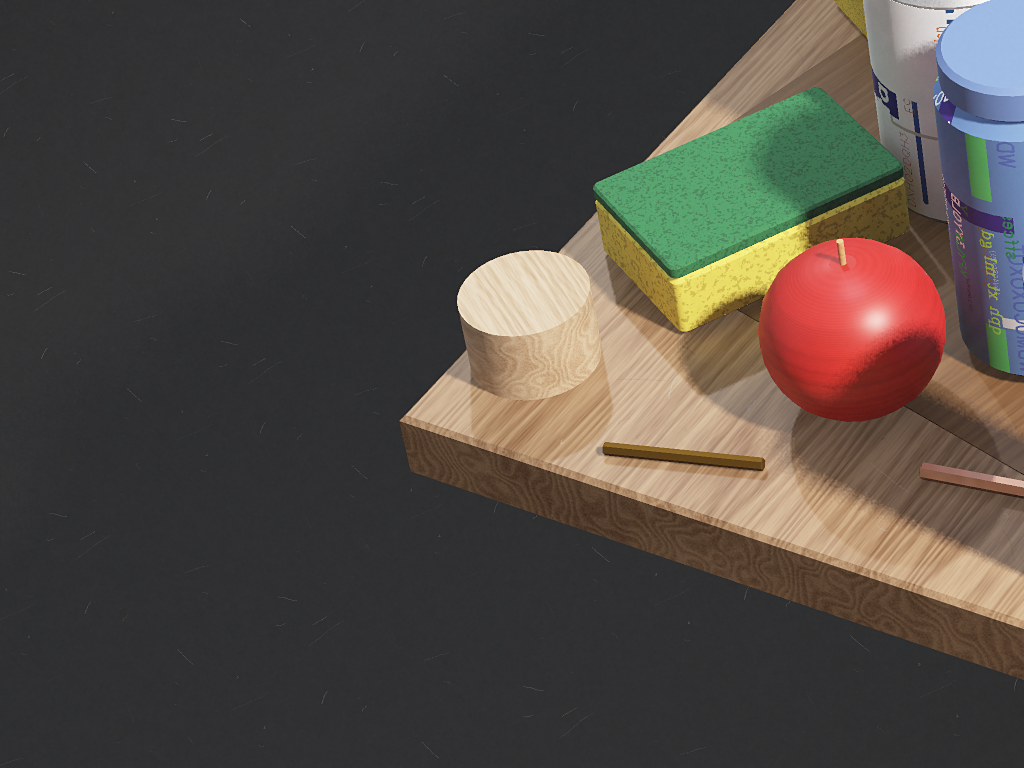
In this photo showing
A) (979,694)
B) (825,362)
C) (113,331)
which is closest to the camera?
(825,362)

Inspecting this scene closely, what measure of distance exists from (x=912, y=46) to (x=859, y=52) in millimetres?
149

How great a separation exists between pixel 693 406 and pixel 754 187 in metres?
0.095

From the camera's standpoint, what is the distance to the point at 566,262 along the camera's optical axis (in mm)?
1631

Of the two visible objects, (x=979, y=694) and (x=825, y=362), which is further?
(x=979, y=694)

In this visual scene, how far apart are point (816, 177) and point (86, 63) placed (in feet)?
4.588

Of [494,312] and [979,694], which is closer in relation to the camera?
[494,312]

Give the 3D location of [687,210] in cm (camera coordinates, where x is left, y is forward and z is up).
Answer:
(-6.6, 164.1, 6.6)

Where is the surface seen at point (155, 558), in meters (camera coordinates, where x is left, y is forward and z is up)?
(0.211, 2.571, -0.103)

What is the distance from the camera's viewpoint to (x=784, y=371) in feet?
5.114

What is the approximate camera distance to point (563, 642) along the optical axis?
246.1 centimetres

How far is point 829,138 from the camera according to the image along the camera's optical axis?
5.450 ft

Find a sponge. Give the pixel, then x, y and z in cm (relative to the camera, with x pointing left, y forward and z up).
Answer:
[748, 205], at (-8.9, 163.7, 6.7)

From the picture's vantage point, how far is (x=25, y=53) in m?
2.995

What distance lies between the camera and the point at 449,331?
2.691 meters

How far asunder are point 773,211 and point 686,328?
0.180 feet

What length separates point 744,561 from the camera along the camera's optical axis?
1.559 metres

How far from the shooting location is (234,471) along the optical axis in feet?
8.597
